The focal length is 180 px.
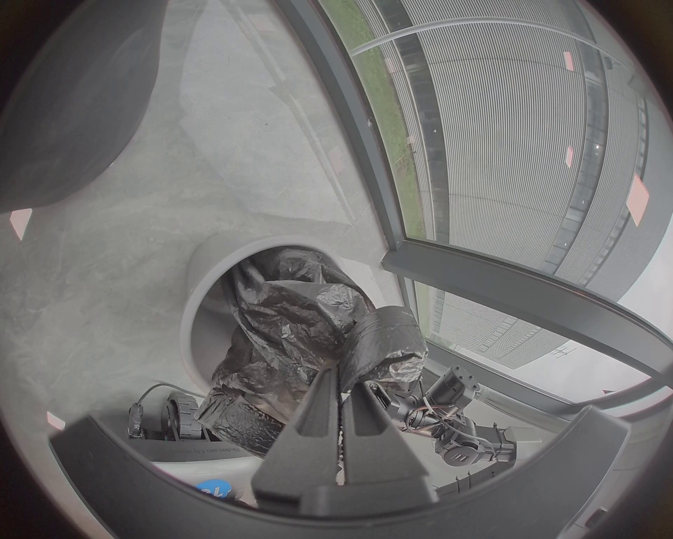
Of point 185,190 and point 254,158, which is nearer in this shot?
point 185,190

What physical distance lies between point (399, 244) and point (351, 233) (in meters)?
0.286

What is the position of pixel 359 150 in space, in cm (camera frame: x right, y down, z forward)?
(6.9, -36.1, 48.3)

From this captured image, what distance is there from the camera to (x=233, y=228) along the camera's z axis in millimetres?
337

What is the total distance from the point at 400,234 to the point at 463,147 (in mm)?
436

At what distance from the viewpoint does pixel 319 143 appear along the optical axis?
41.0 centimetres

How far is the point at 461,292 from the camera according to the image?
1.913 feet

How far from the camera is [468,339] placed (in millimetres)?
1251

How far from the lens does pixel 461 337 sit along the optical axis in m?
1.303

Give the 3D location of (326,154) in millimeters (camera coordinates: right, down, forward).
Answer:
(-26, -311, 438)

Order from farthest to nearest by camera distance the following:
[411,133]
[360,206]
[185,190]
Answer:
[360,206] > [411,133] > [185,190]

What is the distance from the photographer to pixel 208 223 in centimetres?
29.8

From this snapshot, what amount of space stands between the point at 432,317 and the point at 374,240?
3.339 feet

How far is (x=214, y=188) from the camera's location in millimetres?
286

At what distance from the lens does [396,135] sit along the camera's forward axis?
0.450 metres

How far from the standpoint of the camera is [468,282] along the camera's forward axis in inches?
22.23

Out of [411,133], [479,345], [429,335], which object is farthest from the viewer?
[429,335]

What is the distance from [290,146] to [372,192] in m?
0.329

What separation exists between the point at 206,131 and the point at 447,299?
131.6cm

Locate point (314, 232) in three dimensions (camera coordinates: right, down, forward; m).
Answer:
(-0.059, -0.105, 0.493)

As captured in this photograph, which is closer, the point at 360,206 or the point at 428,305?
the point at 360,206

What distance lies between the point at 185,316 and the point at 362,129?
0.576m

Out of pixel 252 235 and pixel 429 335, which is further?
pixel 429 335
